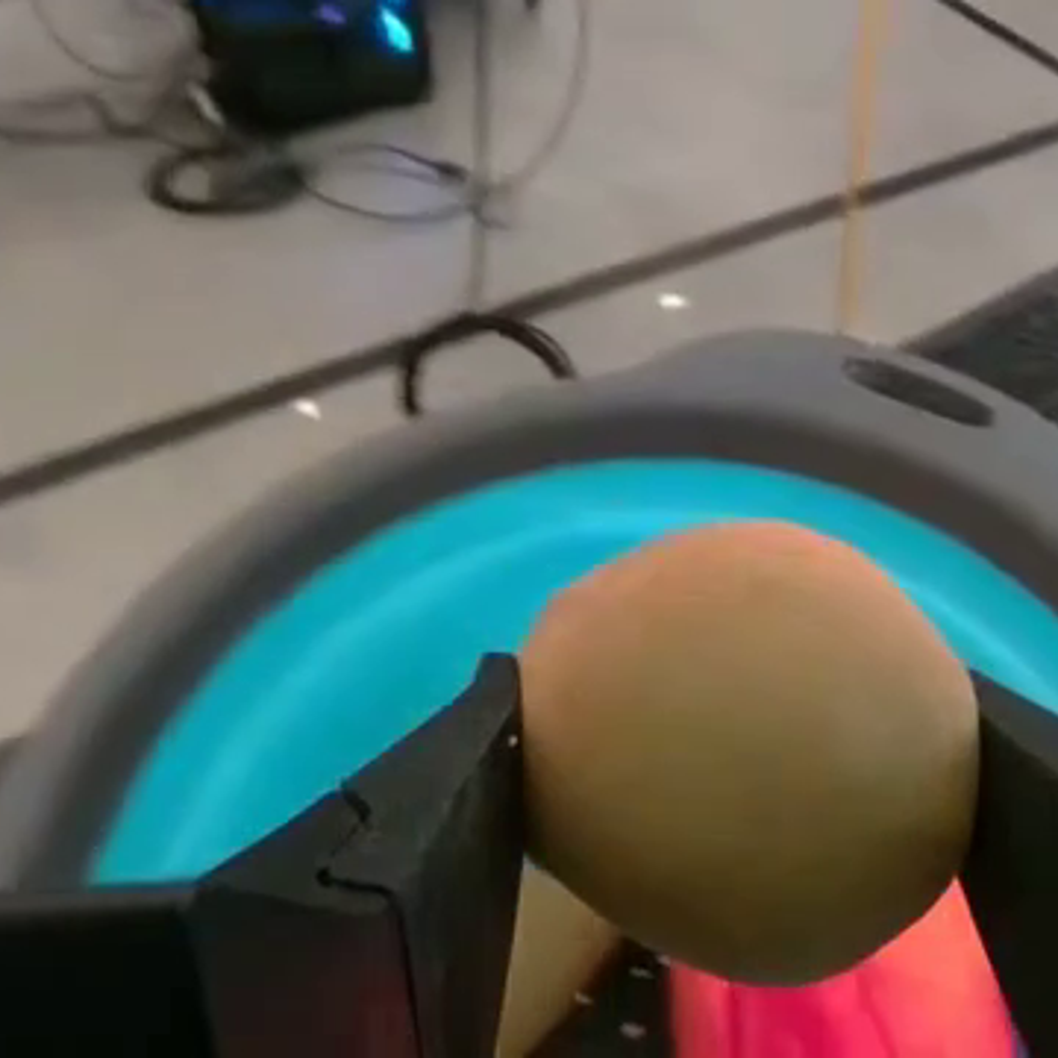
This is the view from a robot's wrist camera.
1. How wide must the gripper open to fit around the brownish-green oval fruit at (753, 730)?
The brownish-green oval fruit at (753, 730): about 4.4 cm.
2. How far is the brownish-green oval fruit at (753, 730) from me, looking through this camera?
8.6 cm.
